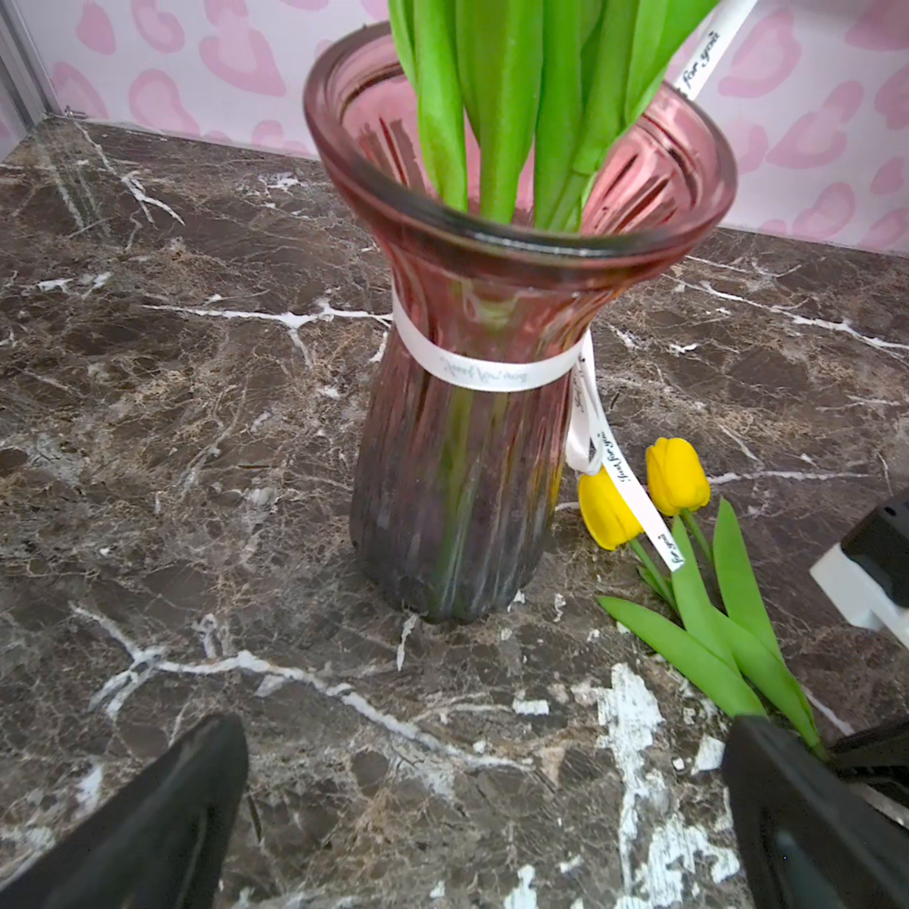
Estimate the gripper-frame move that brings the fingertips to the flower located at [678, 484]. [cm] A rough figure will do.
right 12, down 6, forward 20
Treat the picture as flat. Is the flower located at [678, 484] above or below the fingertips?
Above.
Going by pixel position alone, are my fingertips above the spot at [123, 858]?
Yes.
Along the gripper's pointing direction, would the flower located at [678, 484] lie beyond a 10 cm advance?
Yes.
